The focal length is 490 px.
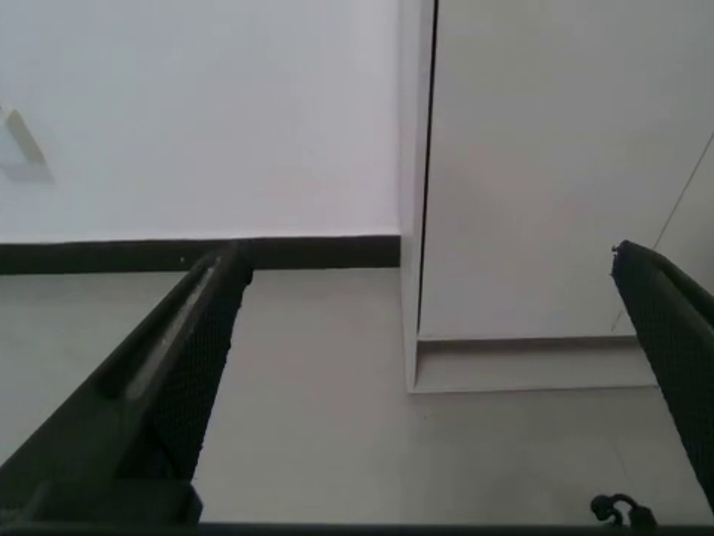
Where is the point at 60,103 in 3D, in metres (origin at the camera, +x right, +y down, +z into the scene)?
(-0.361, -0.201, 0.623)

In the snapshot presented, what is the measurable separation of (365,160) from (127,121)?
0.304 metres

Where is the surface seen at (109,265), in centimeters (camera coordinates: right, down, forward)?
(-38.3, -0.3, 78.5)

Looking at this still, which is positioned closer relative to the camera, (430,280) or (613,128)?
(613,128)

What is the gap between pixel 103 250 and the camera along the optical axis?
2.512 ft

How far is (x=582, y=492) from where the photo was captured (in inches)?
21.23

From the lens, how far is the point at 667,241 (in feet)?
1.439

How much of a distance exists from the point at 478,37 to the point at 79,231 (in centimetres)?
65.8

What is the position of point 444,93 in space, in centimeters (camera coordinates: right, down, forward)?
(6.3, -12.6, 34.7)

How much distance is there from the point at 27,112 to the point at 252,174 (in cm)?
27.4

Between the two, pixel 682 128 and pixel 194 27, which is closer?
pixel 682 128

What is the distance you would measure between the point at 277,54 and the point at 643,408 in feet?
2.096

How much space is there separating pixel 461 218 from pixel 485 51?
14.4 centimetres

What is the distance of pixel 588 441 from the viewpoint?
1.906 feet

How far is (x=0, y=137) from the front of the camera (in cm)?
62.8

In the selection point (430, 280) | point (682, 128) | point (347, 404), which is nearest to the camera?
point (682, 128)

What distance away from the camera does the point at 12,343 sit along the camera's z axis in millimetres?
722

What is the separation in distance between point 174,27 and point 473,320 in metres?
0.467

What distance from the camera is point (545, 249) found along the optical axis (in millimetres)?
451

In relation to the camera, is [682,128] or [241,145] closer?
[682,128]

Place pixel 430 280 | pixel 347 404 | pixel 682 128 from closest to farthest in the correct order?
1. pixel 682 128
2. pixel 430 280
3. pixel 347 404

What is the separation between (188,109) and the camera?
625 millimetres

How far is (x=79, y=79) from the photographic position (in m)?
0.603
